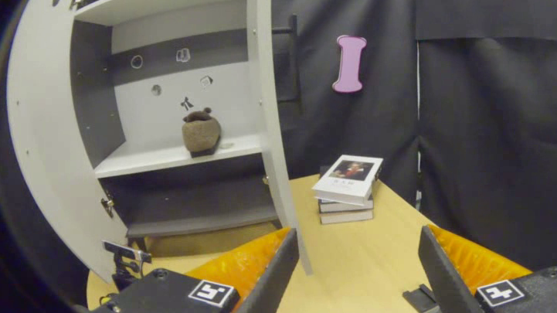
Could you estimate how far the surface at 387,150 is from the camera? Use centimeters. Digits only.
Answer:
124.7
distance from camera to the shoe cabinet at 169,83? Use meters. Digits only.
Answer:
0.743
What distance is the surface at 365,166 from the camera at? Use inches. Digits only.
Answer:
33.2
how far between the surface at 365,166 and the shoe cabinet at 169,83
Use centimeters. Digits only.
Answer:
76.3
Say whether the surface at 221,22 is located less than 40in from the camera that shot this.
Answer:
yep
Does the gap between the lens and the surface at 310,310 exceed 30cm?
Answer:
yep
